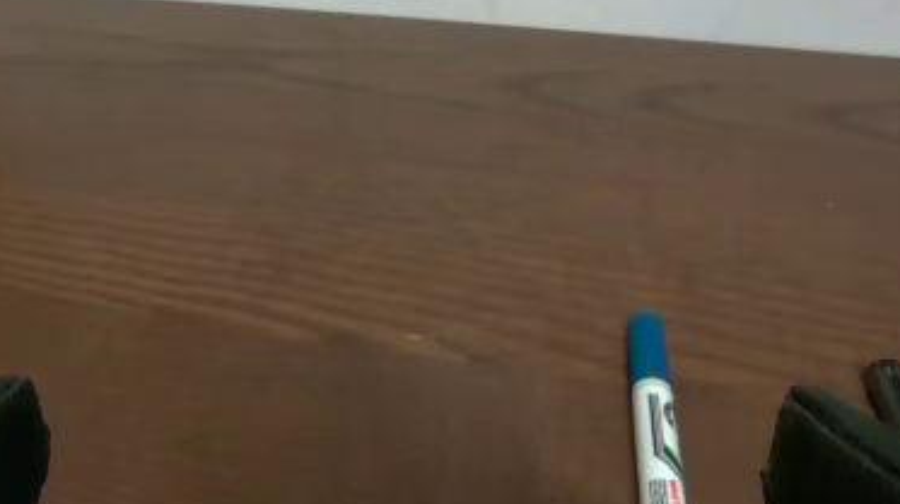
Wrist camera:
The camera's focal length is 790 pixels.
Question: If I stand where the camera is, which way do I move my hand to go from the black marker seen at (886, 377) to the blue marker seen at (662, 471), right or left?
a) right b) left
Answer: b

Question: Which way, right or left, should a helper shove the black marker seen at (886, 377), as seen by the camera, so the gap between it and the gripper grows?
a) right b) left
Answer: a

